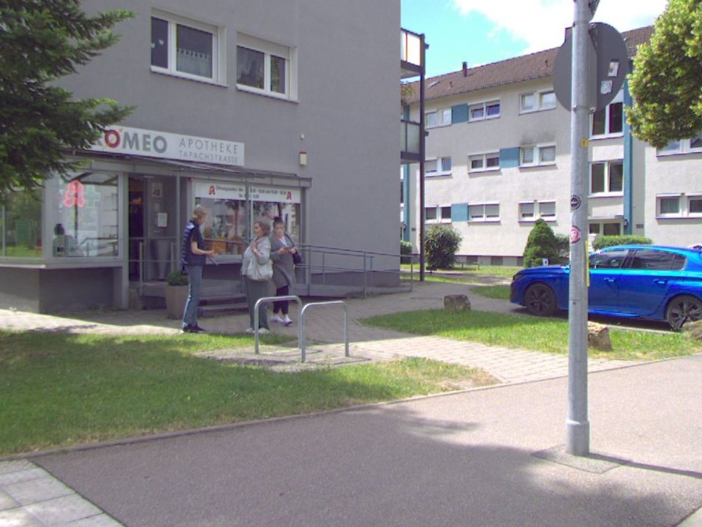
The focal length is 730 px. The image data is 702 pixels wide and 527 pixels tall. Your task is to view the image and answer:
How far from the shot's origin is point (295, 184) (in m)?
17.5

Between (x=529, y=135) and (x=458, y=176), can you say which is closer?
(x=529, y=135)

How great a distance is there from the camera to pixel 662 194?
105 feet

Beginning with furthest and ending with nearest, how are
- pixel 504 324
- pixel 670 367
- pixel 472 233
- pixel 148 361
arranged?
pixel 472 233, pixel 504 324, pixel 670 367, pixel 148 361

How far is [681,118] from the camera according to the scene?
25324mm

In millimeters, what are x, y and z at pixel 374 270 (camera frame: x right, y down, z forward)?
(591, 183, 19734)

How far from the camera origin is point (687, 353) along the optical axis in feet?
32.8

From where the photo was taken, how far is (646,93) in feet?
86.7

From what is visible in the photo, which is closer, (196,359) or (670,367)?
(196,359)

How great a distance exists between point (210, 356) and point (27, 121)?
3.32 meters

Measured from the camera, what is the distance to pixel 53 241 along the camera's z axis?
12.8 m

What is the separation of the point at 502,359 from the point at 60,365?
509cm

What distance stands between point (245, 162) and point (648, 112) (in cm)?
1677

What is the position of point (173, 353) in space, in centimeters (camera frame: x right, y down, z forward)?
(-208, 101, 843)

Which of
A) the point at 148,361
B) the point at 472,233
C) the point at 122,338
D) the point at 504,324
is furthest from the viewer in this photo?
the point at 472,233

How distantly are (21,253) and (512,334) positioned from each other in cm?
881

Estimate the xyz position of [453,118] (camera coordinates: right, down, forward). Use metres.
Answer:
(5.66, -7.74, 40.41)

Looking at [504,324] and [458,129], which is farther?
[458,129]

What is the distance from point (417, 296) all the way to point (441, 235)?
62.5ft

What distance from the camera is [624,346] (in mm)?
10083

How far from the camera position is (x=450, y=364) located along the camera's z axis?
8.35m

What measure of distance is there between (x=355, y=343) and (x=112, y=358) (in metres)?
3.23

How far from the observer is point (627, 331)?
38.1 ft
